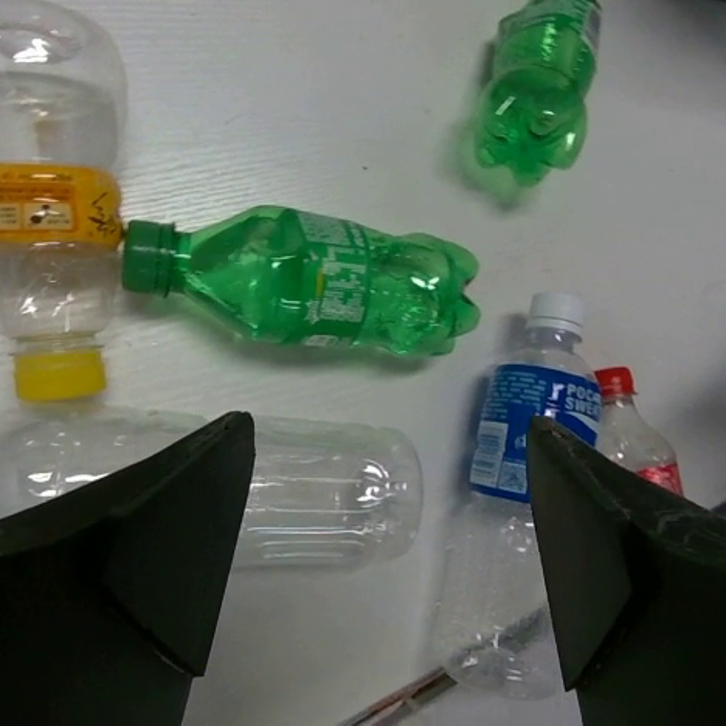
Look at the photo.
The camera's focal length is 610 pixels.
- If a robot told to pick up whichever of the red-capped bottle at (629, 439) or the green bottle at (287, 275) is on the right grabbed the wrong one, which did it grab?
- the green bottle
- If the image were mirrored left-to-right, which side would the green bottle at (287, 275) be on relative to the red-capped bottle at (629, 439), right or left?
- right
